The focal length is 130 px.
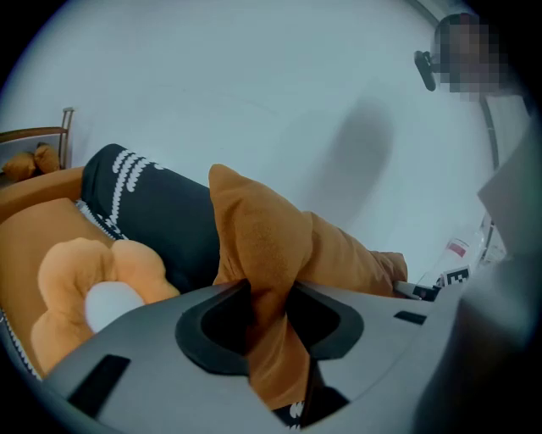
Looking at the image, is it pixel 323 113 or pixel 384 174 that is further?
pixel 384 174

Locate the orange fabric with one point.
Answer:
(268, 340)

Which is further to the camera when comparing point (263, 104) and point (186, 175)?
point (186, 175)

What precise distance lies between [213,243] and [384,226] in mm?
632

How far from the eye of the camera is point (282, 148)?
33.8 cm

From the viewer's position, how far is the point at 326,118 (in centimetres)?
30.2

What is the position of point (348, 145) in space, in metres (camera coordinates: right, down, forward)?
(0.246, -0.223, 0.325)

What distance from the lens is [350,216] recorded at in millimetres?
406

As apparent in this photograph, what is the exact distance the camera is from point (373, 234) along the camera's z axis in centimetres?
43.0

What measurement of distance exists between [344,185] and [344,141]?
0.444ft

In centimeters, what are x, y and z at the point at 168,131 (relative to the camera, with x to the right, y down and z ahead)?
(-33.0, -28.5, 31.2)

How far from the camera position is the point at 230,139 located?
329 millimetres

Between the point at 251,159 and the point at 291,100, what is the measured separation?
215 mm

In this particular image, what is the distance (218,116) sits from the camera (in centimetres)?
30.6

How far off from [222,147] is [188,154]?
11.6cm

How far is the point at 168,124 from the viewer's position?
30.3 centimetres

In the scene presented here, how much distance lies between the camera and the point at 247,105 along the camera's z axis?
29.6 centimetres
